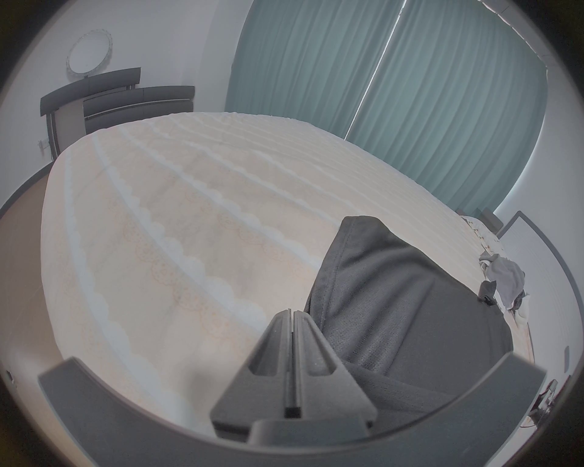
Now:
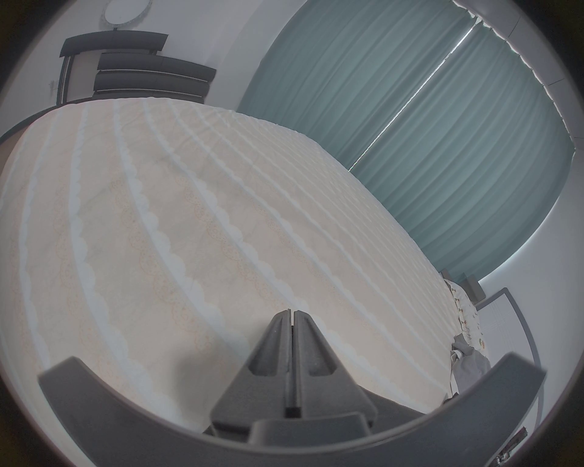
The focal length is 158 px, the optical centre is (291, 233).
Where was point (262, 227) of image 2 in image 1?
[304, 170]
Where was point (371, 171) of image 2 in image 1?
[365, 134]
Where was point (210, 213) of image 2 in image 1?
[271, 165]
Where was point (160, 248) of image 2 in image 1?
[255, 181]
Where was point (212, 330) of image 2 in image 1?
[304, 210]
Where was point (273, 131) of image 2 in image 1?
[273, 120]
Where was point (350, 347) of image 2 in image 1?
[387, 228]
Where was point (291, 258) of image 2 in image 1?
[329, 184]
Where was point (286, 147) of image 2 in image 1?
[289, 129]
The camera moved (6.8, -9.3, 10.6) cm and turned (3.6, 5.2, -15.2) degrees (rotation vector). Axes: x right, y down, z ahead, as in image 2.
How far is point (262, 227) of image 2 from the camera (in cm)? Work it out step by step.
In image 1: (304, 170)
Lens distortion: small
Without the rotation = (304, 170) rotated by (-3.6, -5.2, 15.2) degrees = (304, 185)
Shift in x = 304 − 262 = 42 px
Pixels from centre = 304 − 291 = 13 px
Depth = (focal length × move right − pixels from centre × move ahead) / shift = (158 × 6.8 − 13 × 10.6) / 42 = (1074.4 − 137.8) / 42 = 936.6 / 42 = 22.3 cm
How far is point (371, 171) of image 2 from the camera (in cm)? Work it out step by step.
In image 1: (365, 134)
Lens distortion: too large to triangulate
Depth ≈ 124.3 cm
